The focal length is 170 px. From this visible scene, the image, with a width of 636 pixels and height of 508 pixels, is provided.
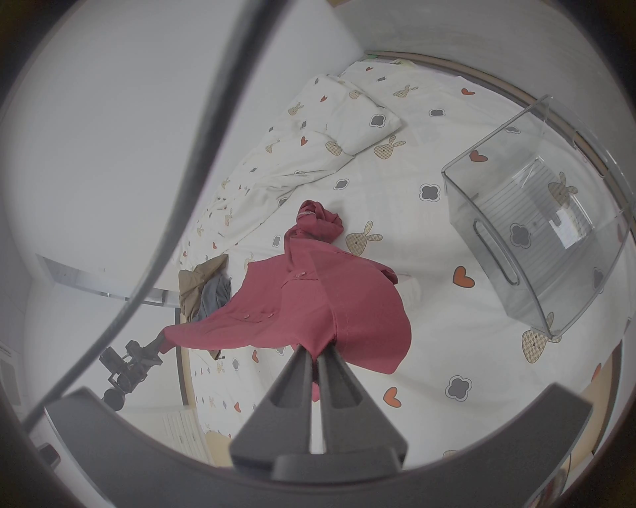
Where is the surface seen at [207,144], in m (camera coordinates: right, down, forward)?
(-0.628, -0.630, 0.774)

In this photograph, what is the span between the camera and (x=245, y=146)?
86.9cm

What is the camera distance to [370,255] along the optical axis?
0.36 metres

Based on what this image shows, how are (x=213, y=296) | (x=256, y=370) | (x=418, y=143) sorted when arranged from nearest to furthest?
1. (x=418, y=143)
2. (x=256, y=370)
3. (x=213, y=296)

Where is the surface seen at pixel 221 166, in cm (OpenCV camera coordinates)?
(-59.7, -54.6, 91.5)

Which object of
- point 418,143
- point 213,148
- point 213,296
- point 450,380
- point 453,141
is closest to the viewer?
point 450,380

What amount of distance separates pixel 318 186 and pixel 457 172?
0.41m

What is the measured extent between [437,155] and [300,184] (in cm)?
41.1

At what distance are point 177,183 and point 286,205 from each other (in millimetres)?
897

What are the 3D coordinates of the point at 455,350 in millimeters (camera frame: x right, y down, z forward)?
(232, 162, 216)

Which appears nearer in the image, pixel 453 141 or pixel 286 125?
pixel 453 141

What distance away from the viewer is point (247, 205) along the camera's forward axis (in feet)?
2.13

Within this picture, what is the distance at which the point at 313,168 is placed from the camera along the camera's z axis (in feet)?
1.60

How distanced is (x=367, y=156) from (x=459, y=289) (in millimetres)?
396

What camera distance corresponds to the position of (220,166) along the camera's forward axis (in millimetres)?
913

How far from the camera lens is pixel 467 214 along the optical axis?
0.565ft

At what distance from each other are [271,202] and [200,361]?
979 mm

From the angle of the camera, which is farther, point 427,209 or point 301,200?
point 301,200

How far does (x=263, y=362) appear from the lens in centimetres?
47.4

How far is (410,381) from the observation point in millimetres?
244

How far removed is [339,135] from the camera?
1.434 ft

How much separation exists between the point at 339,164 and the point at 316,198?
12.2cm

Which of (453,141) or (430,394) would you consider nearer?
(430,394)
